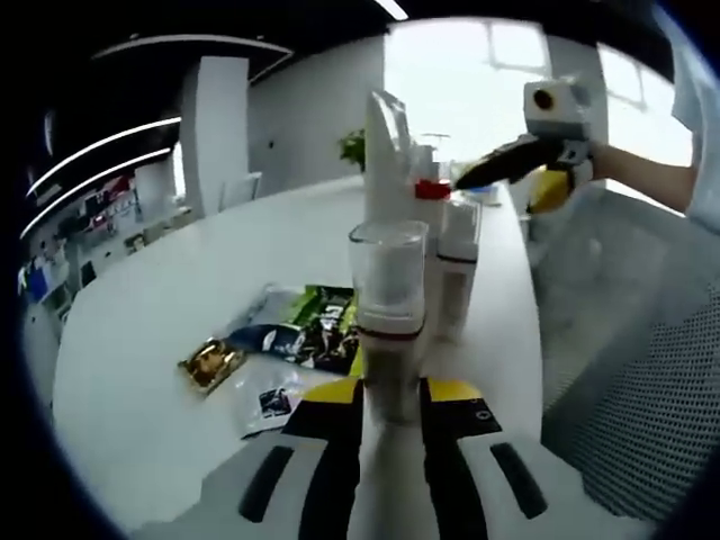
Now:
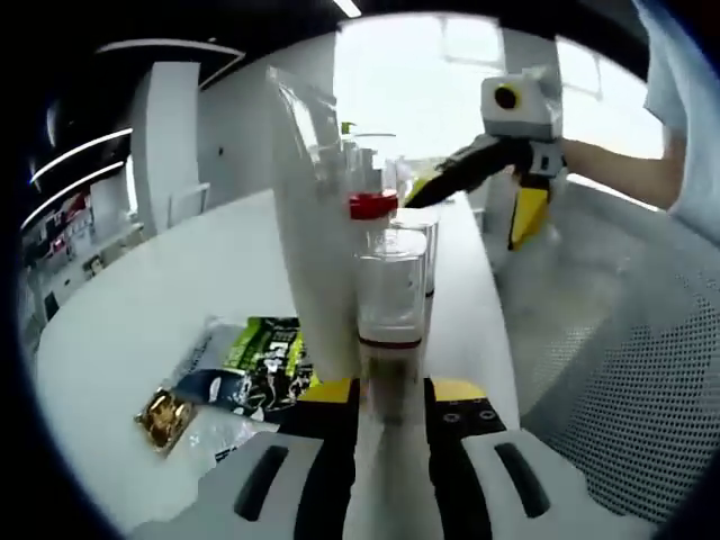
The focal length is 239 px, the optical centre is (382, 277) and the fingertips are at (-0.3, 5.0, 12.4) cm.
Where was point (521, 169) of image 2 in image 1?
[551, 160]
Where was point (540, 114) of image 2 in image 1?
[572, 115]
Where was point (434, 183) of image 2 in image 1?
[480, 169]
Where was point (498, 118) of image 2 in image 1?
[537, 117]
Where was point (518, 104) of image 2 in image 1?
[553, 105]
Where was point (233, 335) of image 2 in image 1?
[290, 298]
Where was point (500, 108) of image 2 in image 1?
[538, 108]
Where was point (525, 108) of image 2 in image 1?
[559, 109]
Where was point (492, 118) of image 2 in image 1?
[532, 117]
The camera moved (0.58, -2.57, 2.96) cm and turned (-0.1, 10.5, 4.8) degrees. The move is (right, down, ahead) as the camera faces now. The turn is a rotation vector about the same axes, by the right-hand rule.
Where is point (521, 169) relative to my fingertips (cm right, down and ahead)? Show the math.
Match in image 1: (551, 160)
Lens distortion: too large to triangulate
Depth by eye ~ 18.9 cm
Right of the camera ~ 13.7 cm
Down from the camera ~ -10.6 cm
Offset = (right, down, depth) - fingertips = (13.7, -10.6, 18.9) - (-0.3, 5.0, 12.4) = (14.0, -15.6, 6.5) cm
If I closed now, would that point be between the fingertips? no
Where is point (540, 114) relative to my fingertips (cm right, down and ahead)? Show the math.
Match in image 1: (572, 115)
Lens distortion: too large to triangulate
Depth by eye ~ 13.5 cm
Right of the camera ~ 13.6 cm
Down from the camera ~ -14.1 cm
Offset = (right, down, depth) - fingertips = (13.6, -14.1, 13.5) - (-0.3, 5.0, 12.4) = (13.9, -19.1, 1.1) cm
If I closed now, would that point be between the fingertips? no
